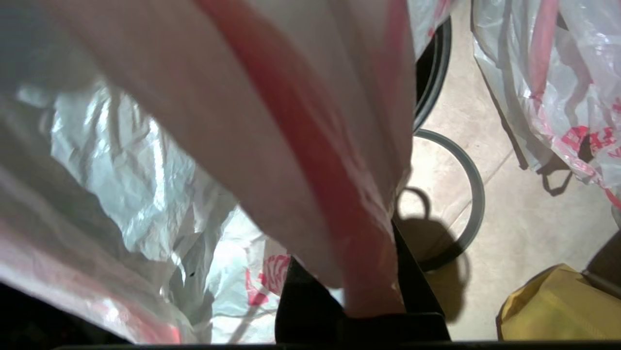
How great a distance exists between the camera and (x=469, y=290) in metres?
0.553

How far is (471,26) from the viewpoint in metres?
0.514

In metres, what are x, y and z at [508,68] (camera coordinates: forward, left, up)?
(0.456, -0.289, 0.158)

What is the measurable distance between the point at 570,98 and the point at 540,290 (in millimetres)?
300

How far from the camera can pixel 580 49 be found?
396 mm

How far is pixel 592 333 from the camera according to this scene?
409 mm

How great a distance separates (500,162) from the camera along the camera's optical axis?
1.737 feet

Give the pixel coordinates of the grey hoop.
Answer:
(473, 194)

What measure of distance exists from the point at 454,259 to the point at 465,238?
4.2cm

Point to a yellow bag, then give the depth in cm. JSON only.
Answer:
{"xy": [553, 306], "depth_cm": 45.8}

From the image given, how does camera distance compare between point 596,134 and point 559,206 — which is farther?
point 559,206

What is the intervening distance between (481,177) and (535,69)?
19.7 cm

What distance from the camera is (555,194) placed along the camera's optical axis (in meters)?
0.521

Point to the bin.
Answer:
[434, 73]

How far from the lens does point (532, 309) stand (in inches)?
18.99

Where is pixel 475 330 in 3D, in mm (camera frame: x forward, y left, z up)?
(557, -295, -279)

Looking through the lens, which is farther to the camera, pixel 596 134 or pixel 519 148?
pixel 519 148

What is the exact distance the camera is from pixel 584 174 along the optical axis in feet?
1.248

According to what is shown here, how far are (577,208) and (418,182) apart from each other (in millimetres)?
264

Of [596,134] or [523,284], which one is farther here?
[523,284]
